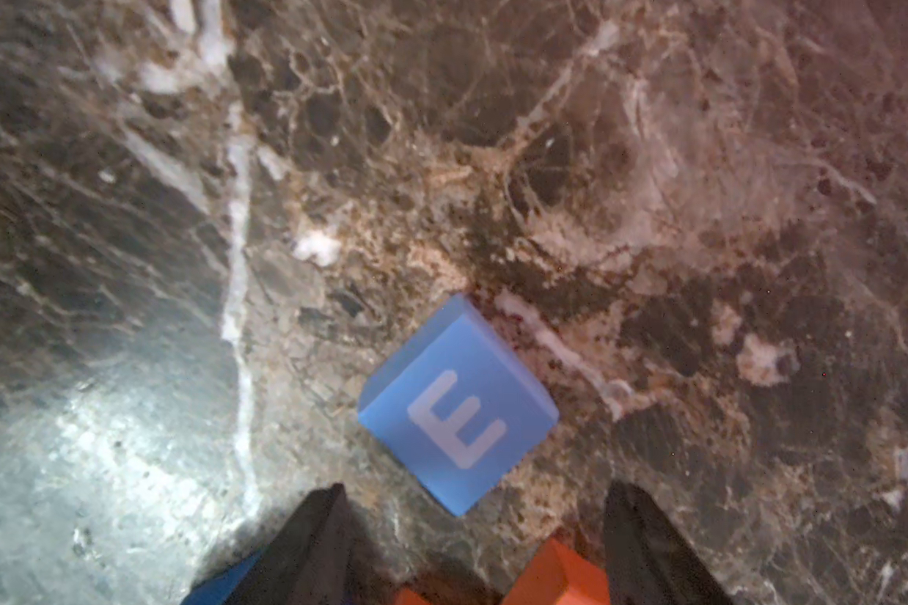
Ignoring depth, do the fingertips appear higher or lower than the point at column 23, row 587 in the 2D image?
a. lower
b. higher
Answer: b
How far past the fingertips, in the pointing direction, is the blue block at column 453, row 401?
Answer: 1.1 cm
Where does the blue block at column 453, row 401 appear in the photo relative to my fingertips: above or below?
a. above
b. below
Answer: a
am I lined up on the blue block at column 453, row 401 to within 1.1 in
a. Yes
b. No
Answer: a
